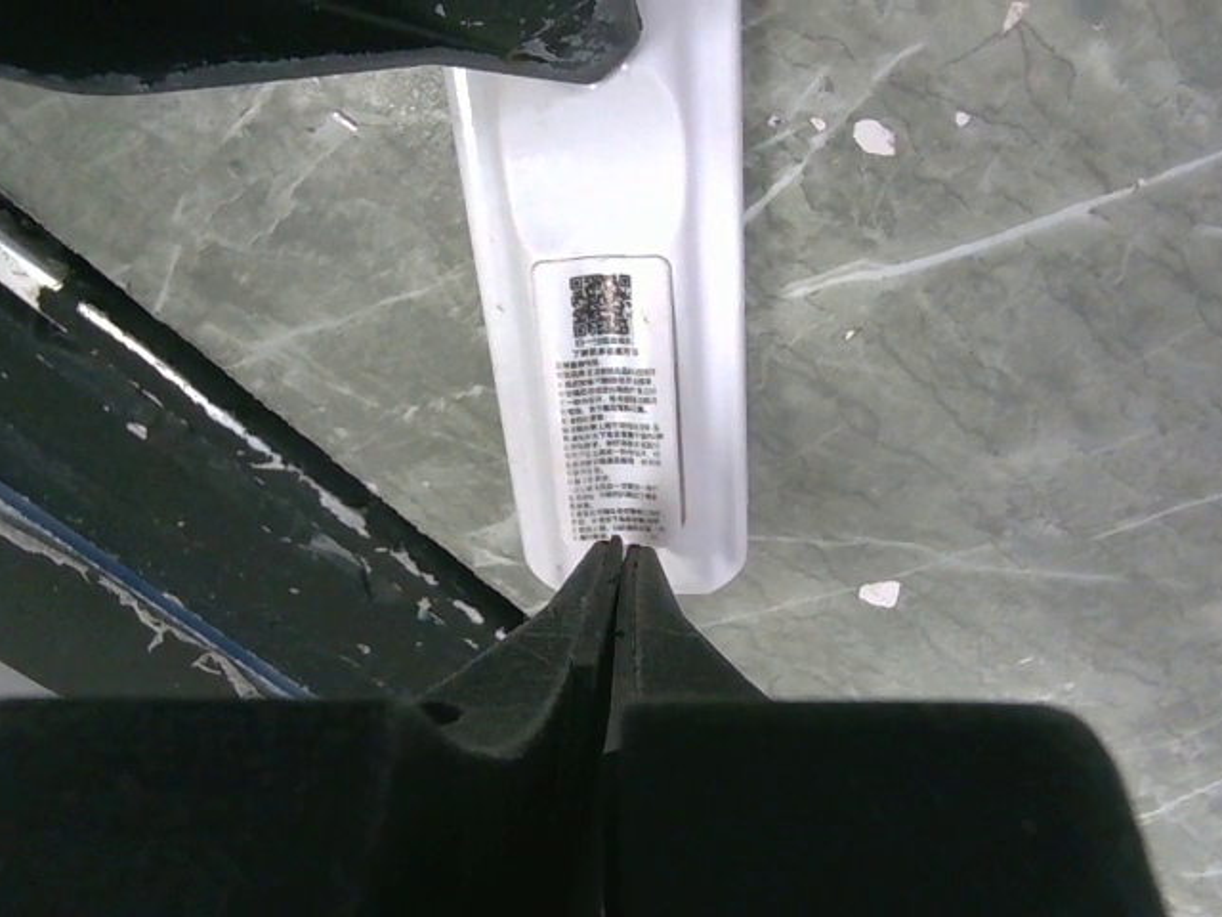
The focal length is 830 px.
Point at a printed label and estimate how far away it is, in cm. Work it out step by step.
Position in the image: (602, 295)
Opposite edges: (556, 405), (674, 399)
Apparent span = √((674 - 556)² + (405 - 399)²) = 118 px
Actual span ≈ 2.2 cm
Distance = focal length × actual span / apparent span = 830 × 2.2 / 118 = 15.5 cm
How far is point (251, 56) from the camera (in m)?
0.090
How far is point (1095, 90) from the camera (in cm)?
14.2
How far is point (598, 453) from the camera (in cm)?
15.7
